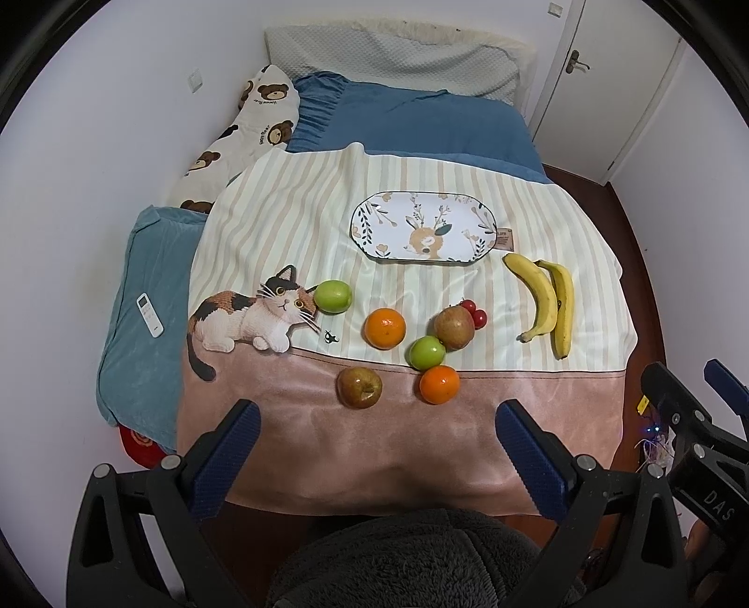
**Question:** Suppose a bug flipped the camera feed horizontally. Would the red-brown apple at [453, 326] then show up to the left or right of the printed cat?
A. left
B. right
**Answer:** A

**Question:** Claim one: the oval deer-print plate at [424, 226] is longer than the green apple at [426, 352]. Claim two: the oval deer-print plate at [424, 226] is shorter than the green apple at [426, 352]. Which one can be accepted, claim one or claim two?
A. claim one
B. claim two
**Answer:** A

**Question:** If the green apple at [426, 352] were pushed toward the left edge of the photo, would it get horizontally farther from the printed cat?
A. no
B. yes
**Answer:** A

